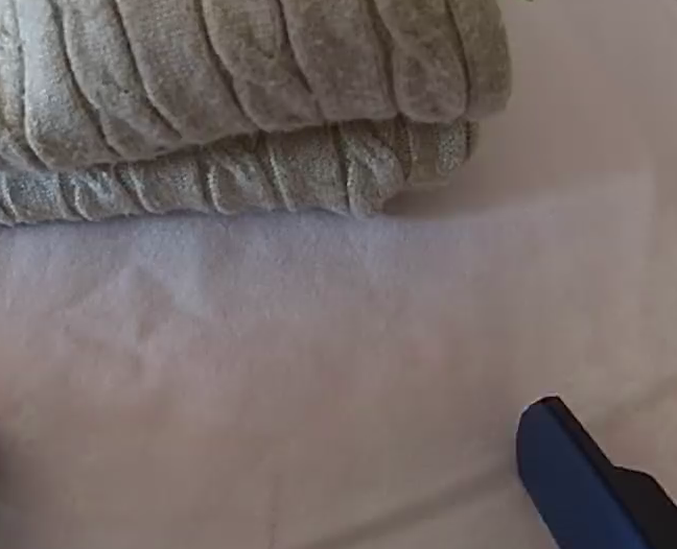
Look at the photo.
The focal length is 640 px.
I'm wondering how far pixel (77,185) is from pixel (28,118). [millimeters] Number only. 24
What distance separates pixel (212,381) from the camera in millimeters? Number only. 111
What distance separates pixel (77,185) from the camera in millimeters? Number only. 123
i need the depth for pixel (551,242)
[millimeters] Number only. 135
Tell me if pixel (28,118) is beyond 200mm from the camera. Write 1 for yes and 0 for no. 0
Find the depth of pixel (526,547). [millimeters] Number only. 99
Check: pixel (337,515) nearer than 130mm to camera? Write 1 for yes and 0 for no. 1
